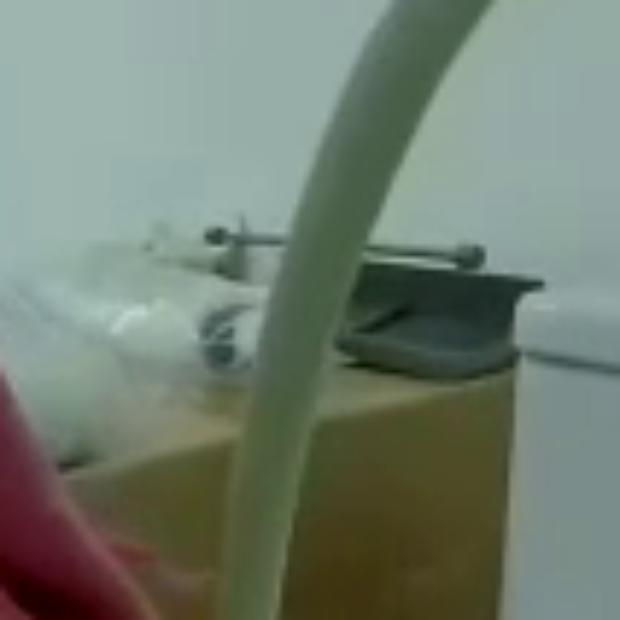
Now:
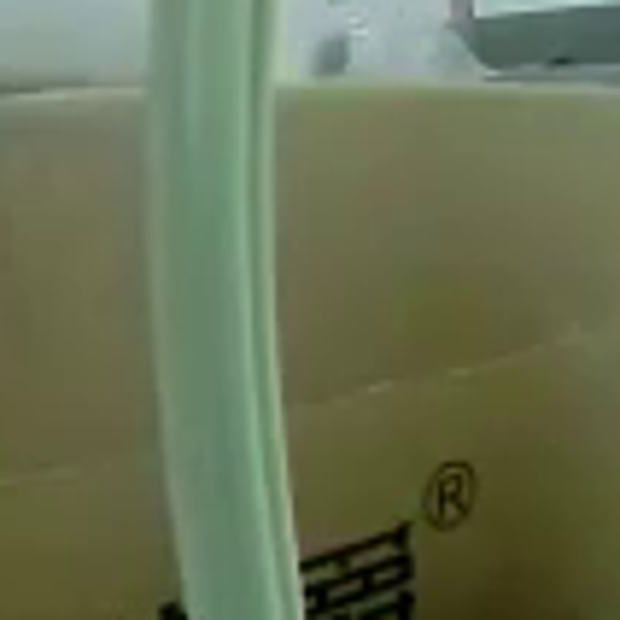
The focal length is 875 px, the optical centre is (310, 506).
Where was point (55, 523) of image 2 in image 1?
out of view
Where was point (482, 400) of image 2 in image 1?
out of view
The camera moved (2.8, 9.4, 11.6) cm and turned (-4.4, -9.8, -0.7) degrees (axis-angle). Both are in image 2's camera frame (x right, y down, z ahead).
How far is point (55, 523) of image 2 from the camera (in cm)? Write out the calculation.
Match in image 1: out of view, so can't triangulate
Estimated depth: about 31.8 cm
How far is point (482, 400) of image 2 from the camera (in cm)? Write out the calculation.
Match in image 1: out of view, so can't triangulate
Estimated depth: about 41.8 cm
